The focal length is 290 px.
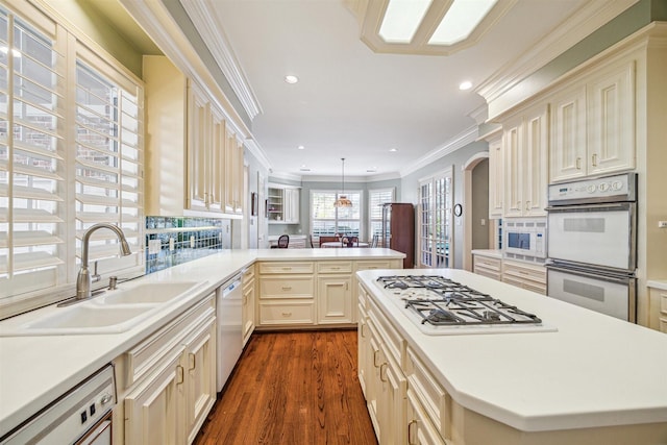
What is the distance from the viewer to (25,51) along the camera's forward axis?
120 centimetres

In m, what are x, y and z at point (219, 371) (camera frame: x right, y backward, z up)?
(-0.79, -2.01, -1.03)

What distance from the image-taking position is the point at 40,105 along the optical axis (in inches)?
46.6

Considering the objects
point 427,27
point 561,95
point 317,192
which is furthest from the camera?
point 317,192

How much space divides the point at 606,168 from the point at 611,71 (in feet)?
2.11

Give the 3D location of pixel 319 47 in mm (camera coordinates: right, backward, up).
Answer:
(-117, -2424, 1460)

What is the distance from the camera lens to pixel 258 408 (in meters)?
2.00

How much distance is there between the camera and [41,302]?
1.25 meters

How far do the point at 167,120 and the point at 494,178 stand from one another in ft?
11.0

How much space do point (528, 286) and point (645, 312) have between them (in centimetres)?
105

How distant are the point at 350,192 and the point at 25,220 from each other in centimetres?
834

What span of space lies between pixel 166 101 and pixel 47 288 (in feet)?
4.31

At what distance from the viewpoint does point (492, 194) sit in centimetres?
349

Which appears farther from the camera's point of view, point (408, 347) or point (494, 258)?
point (494, 258)

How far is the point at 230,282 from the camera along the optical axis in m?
2.25

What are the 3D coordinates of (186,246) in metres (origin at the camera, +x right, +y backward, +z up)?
(-1.38, -2.71, -0.22)

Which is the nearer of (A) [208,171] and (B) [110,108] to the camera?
(B) [110,108]

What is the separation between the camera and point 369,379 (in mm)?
1773

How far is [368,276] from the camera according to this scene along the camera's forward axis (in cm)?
199

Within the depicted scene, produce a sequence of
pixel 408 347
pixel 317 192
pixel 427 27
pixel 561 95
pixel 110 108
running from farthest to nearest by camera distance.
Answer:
pixel 317 192 → pixel 561 95 → pixel 110 108 → pixel 427 27 → pixel 408 347

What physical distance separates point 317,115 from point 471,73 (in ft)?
6.36

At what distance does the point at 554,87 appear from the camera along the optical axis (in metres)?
2.38

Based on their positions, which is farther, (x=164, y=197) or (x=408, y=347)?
(x=164, y=197)
